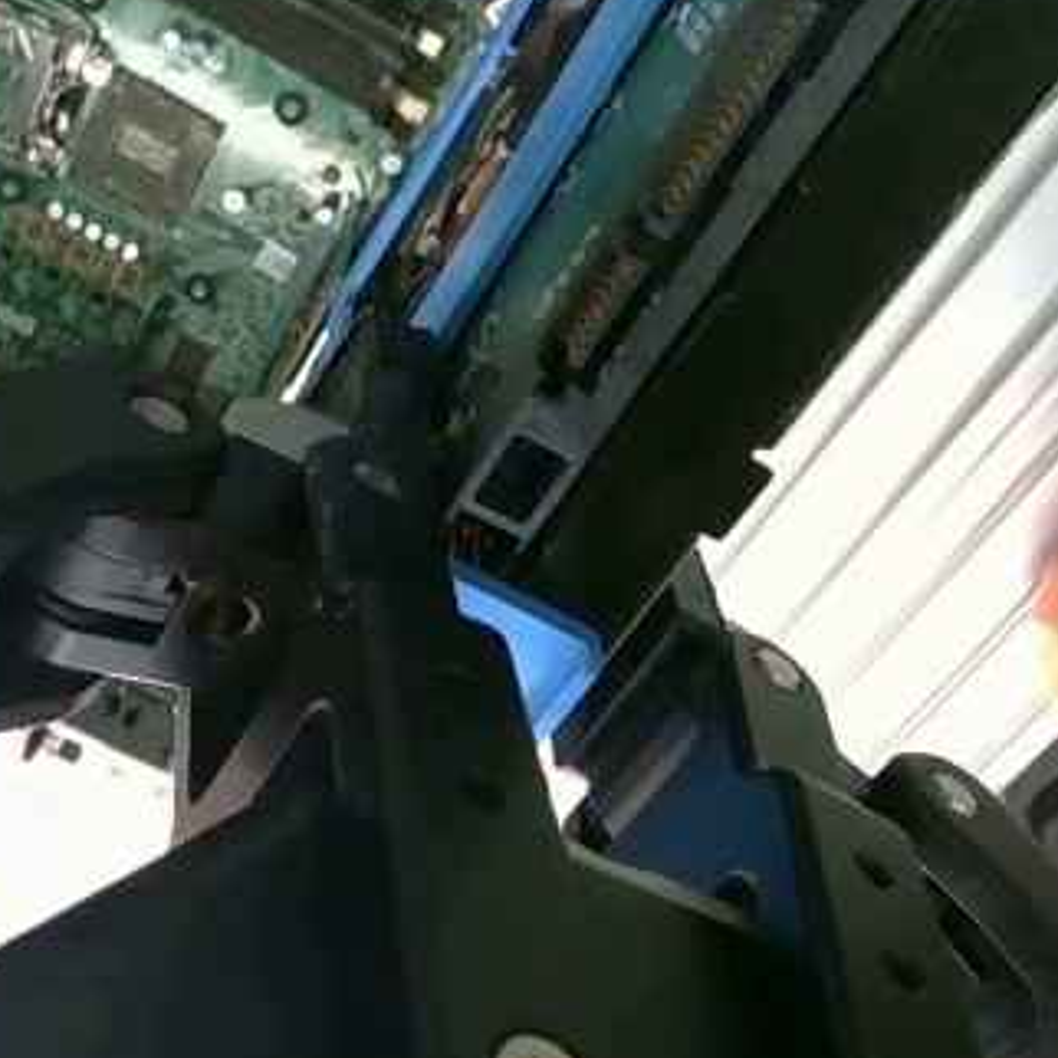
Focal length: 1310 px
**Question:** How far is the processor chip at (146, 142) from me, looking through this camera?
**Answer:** approx. 449 mm

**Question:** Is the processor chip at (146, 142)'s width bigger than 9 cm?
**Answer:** no

